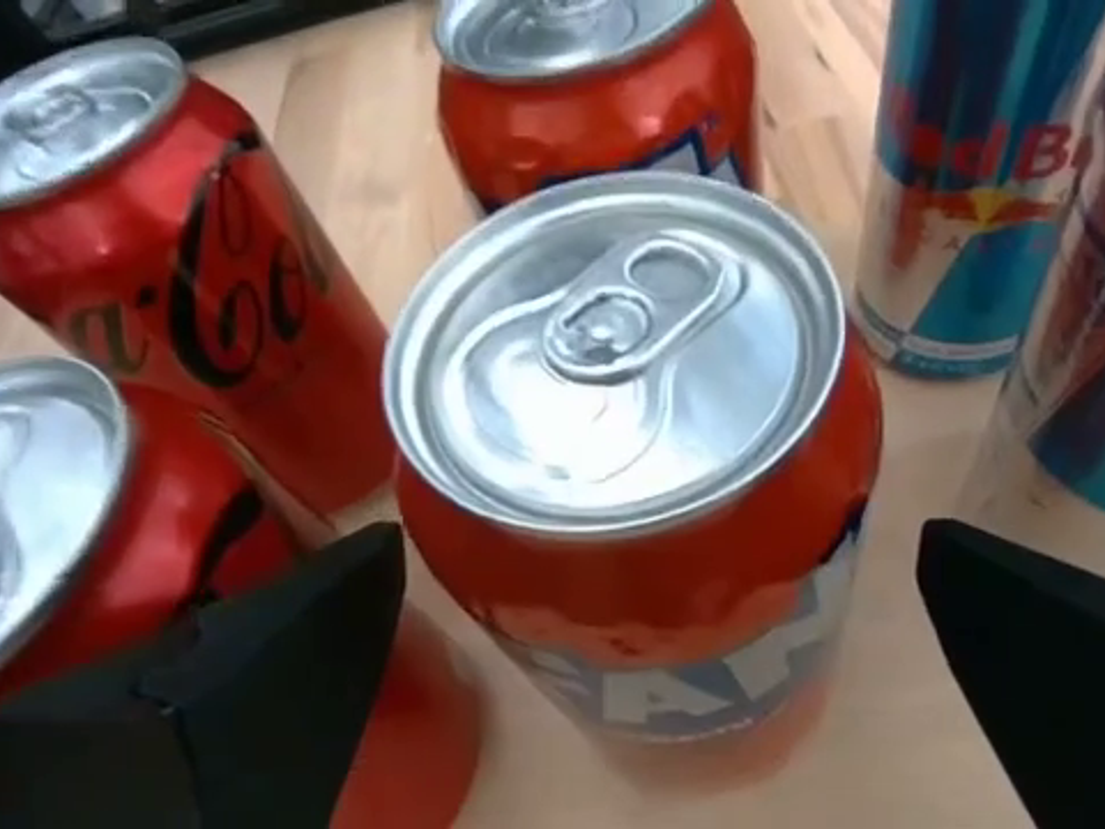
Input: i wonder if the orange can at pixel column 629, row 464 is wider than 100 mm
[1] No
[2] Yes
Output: [1] No
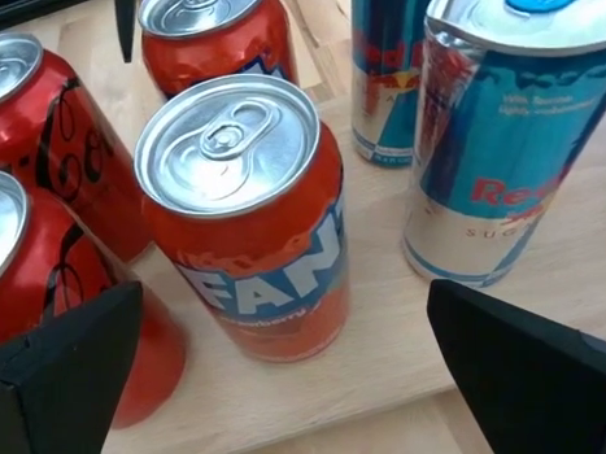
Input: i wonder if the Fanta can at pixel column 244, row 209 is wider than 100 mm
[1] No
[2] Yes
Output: [1] No
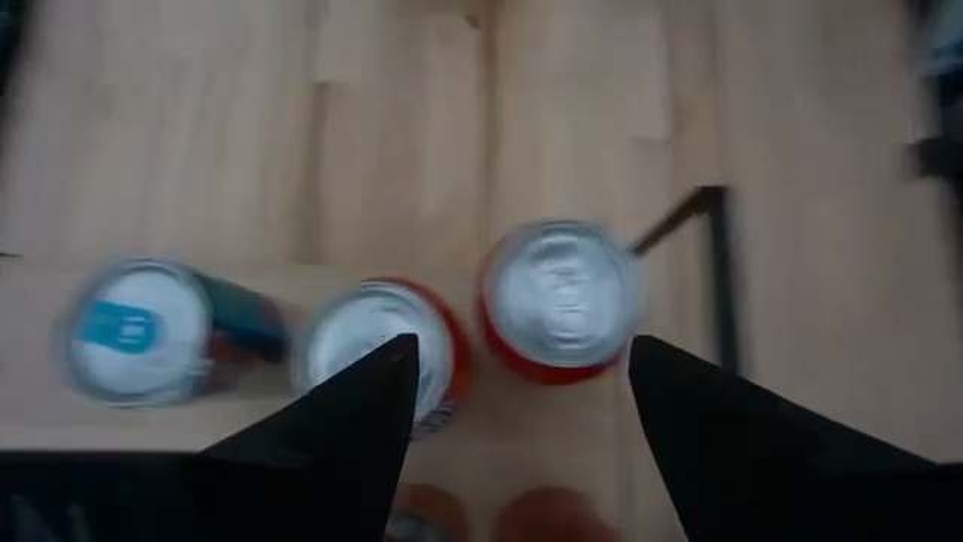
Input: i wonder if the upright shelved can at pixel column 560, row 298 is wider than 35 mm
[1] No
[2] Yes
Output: [2] Yes
